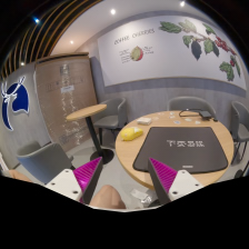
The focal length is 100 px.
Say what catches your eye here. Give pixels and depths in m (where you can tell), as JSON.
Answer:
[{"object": "grey chair", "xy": [50, 162], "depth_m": 0.573}, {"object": "round wooden table", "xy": [156, 122], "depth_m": 0.479}, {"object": "glass partition", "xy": [56, 94]}]

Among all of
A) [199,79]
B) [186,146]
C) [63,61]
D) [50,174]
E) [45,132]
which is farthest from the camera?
[45,132]

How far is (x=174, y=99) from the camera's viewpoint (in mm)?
1082

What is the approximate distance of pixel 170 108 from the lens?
968 mm

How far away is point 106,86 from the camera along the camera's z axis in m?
1.871

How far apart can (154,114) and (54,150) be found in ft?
2.695

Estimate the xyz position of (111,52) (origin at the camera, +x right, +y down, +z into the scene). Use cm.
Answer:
(-24.0, -132.0, 142.9)

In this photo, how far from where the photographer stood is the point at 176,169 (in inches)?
7.69

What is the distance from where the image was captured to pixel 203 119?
15.49 inches

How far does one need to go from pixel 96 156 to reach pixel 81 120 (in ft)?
2.843

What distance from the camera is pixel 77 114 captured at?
3.614 feet

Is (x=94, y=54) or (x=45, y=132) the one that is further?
(x=45, y=132)

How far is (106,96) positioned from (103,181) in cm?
165.2

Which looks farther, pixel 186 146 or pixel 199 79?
pixel 199 79

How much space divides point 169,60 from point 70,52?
1791 millimetres

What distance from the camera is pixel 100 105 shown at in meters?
1.314

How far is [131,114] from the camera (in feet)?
6.124

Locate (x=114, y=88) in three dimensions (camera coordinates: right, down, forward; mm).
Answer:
(-211, -705, 1823)
